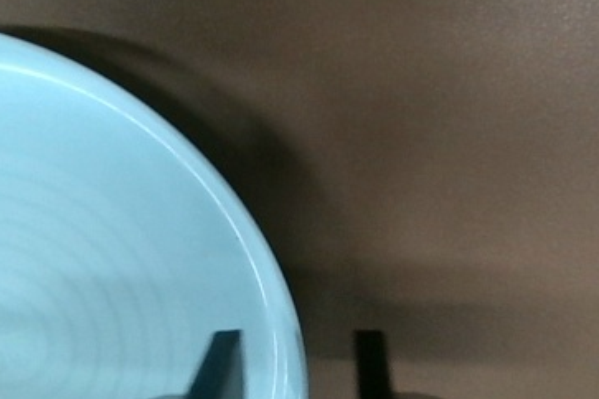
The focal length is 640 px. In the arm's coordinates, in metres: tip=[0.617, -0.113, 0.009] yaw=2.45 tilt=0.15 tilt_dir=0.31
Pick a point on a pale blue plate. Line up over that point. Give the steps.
Pale blue plate: pixel (28, 254)
Where the gripper would land: (297, 366)
Error right in the image ≈ -0.071 m
Error up in the image ≈ 0.027 m
Image right, in the arm's axes = (cos(yaw), sin(yaw)) = (cos(2.45), sin(2.45)) = (-0.770, 0.638)
Image up, in the arm's axes = (-sin(yaw), cos(yaw)) = (-0.638, -0.770)
Move = error right * image right + error up * image up = -0.071 * (-0.770, 0.638) + 0.027 * (-0.638, -0.770) = (0.037, -0.066) m
Target = tip + move = (0.617, -0.113) + (0.037, -0.066) = (0.654, -0.179) m
Length of the move = sqrt(0.037^2 + (-0.066)^2) = 0.076 m
Lined up before the move (within 0.02 m)? 0.076 >= 0.02, so no
